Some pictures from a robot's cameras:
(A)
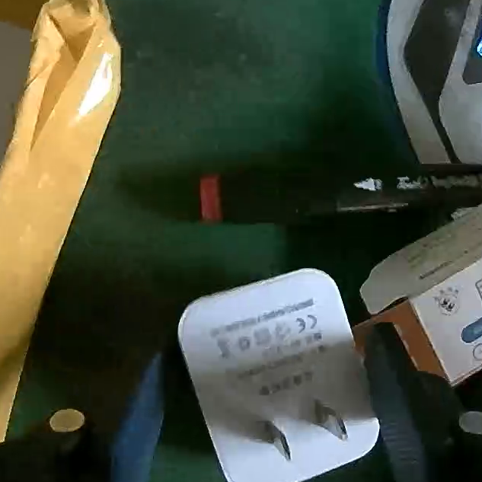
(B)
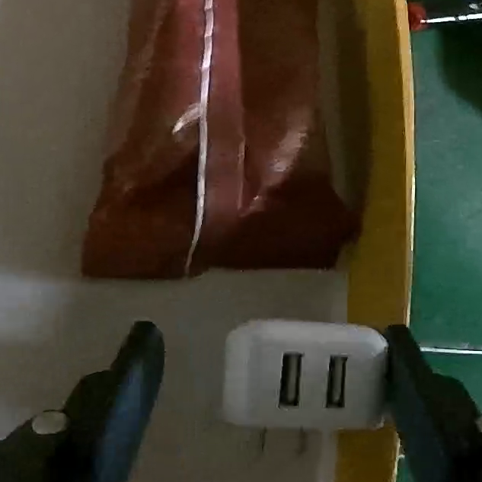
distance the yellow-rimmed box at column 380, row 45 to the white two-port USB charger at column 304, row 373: 4.4 inches
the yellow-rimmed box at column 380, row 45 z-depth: 6.0 inches
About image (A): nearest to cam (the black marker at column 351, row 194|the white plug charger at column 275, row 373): the white plug charger
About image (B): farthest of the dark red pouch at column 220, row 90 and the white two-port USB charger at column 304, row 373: the dark red pouch
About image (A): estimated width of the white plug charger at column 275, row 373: 1.4 inches
